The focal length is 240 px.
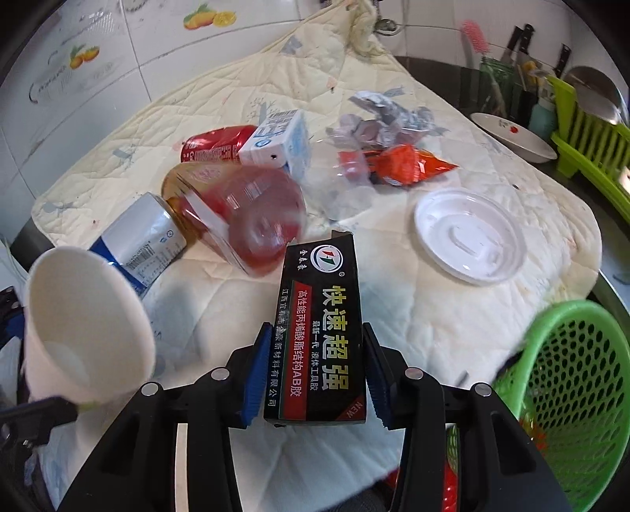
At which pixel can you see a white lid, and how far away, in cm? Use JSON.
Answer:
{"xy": [469, 240], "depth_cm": 16.5}

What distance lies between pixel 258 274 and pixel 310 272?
0.057 meters

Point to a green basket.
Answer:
(571,394)

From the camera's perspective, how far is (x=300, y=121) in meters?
0.222

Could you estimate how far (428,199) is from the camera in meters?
0.176

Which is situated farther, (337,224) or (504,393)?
(337,224)

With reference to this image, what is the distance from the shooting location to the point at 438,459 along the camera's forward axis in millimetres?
40

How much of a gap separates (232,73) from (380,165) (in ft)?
1.156

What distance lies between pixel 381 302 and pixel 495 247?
114 mm

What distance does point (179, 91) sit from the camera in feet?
0.935

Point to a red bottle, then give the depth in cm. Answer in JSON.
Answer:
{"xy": [244, 225], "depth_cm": 14.0}

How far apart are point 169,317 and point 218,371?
11.8 centimetres

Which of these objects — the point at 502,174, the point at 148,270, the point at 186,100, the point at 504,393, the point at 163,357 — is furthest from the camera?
the point at 186,100

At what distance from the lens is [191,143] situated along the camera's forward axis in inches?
9.63

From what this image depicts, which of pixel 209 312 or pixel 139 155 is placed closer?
pixel 209 312

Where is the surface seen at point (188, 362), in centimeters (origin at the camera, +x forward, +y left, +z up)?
(14.0, 8.5, -6.4)

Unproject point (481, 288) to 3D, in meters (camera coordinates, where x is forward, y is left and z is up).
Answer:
(0.142, -0.119, -0.014)

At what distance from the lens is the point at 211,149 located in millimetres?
234

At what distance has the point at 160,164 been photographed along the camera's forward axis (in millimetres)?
319

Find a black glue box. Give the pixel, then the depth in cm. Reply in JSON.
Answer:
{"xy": [319, 335], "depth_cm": 10.9}

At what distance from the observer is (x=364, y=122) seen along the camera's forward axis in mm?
228
